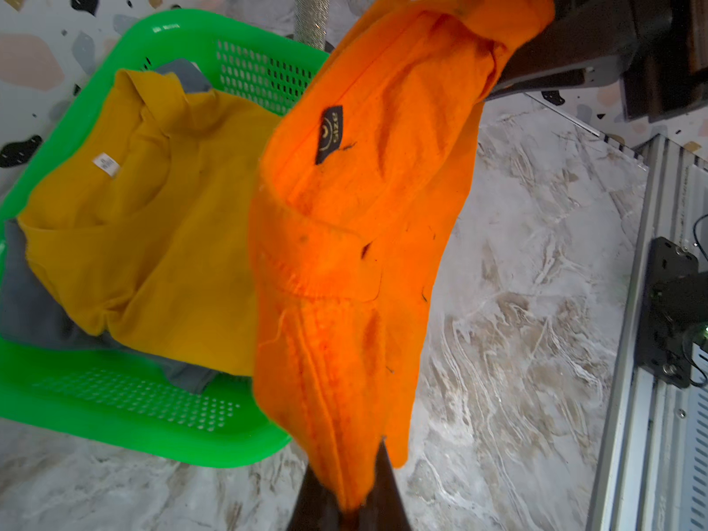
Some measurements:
**Question:** Given 100 millimeters, is point (163, 343) nearer the camera than that?
**Answer:** nope

**Question:** the camera and point (353, 420) less than 100 millimeters apart?
**Answer:** yep

**Question:** Depth-wise, point (457, 273) or point (605, 127): which comes first?
**Answer:** point (457, 273)

**Question:** What distance is point (663, 112) from the camera at (millimetres)?
**Answer:** approx. 138 millimeters

**Question:** Who's farther from the camera here, point (613, 273) or point (543, 464)?
**Answer:** point (613, 273)

